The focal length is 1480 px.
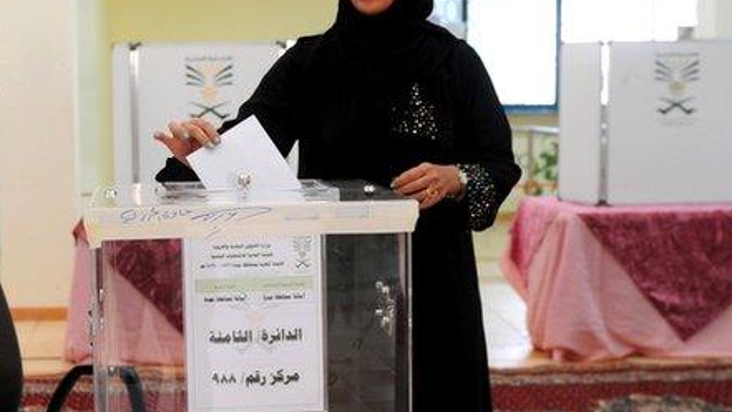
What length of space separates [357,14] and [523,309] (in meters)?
5.77

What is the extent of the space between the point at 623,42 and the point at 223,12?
619 cm

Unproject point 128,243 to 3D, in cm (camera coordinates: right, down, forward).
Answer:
(-26, 4, 163)

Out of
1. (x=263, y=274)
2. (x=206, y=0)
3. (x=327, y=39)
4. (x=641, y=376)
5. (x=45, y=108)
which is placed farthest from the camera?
(x=206, y=0)

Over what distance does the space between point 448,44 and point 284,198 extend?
0.79m

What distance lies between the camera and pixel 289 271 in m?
1.67

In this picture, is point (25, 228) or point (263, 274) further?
point (25, 228)

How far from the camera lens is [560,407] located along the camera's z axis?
17.8 ft

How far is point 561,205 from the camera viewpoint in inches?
257

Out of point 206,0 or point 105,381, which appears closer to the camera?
point 105,381

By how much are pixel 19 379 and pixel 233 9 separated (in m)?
9.13

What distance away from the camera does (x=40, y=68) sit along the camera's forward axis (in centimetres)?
742

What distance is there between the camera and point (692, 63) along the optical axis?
21.3 feet

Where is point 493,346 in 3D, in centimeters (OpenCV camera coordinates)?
(58, 64, 683)

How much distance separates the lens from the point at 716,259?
6.37m

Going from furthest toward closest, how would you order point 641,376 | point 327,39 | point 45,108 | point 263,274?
point 45,108 > point 641,376 > point 327,39 > point 263,274

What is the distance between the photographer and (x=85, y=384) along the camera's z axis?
5.47 metres

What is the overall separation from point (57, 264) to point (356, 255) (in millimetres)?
6023

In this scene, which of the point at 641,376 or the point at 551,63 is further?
the point at 551,63

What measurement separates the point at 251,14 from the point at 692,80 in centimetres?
633

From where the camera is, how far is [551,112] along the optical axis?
43.4 feet

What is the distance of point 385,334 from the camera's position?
5.81 ft

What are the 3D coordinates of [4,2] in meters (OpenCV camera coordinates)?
(-1.81, -1.02, 7.37)
